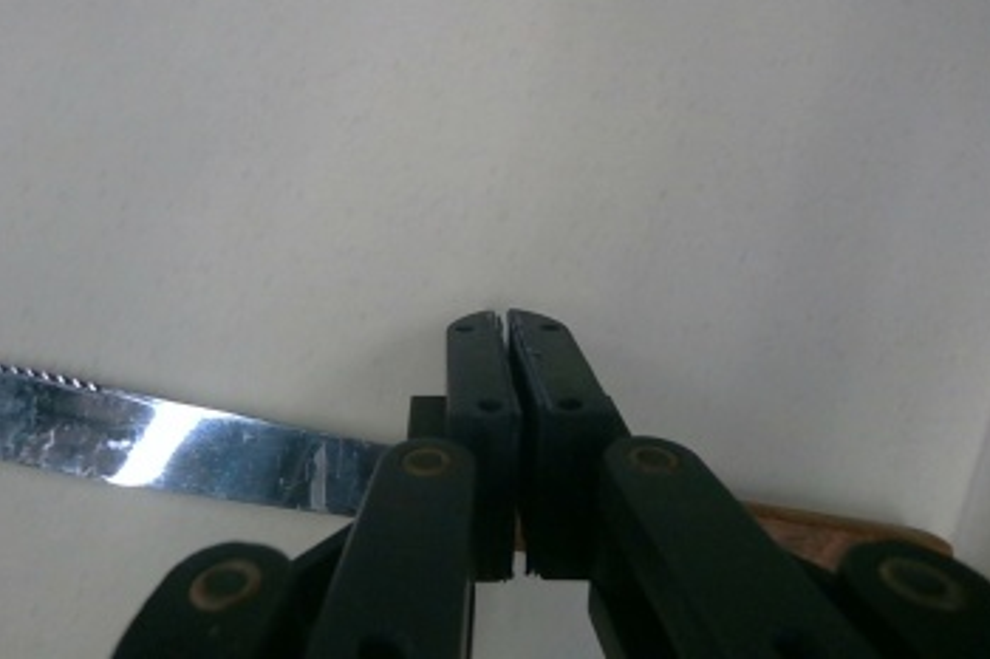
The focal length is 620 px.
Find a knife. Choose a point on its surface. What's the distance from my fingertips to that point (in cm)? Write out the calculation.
Where the fingertips would meet: at (505, 360), depth ≈ 11.4 cm
Knife: at (120, 436), depth ≈ 10.0 cm
Ahead = object depth − fingertip depth = 10.0 − 11.4 = -1.4 cm
Right of the fingertips ≈ -6.4 cm
Down from the fingertips ≈ 1.2 cm
Straight-line distance = √(ahead² + right² + down²) = √((-1.4)² + (-6.4)² + 1.2²) = 6.7 cm
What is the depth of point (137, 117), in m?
0.12
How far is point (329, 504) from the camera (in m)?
0.10
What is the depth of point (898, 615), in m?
0.05
